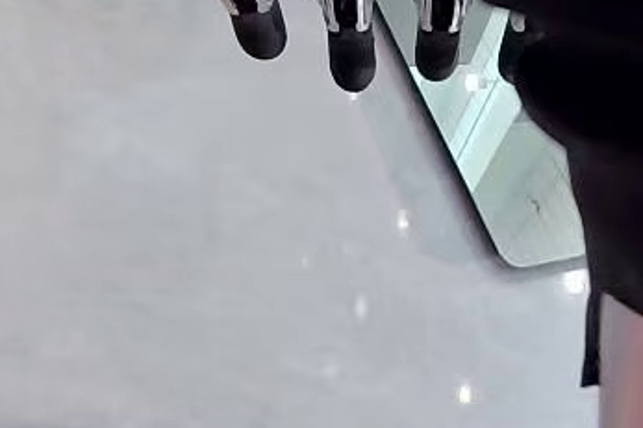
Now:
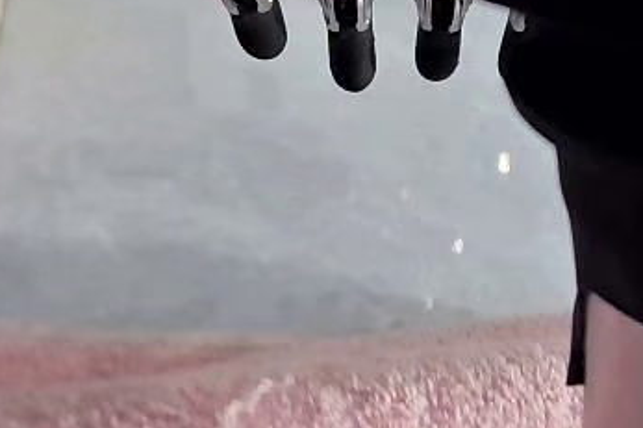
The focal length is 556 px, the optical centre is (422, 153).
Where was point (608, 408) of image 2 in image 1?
on the gripper
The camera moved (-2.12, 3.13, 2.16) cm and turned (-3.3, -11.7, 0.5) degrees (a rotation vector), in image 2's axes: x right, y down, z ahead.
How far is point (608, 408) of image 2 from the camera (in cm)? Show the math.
Match in image 1: it moves with the camera, so can't triangulate
Estimated depth ≈ 7.5 cm
